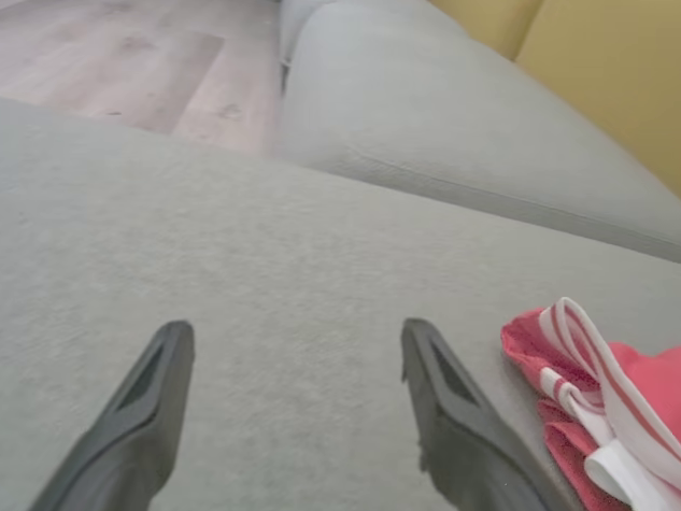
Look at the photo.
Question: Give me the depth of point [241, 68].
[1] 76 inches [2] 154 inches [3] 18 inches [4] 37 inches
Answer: [1]

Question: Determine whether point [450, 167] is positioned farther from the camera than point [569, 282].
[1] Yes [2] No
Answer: [1]

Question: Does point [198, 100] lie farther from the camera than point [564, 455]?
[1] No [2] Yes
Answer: [2]

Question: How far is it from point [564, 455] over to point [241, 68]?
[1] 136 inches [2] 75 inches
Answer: [2]

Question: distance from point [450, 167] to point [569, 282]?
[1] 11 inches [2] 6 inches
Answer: [1]

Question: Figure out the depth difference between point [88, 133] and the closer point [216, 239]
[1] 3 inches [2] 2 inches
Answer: [1]

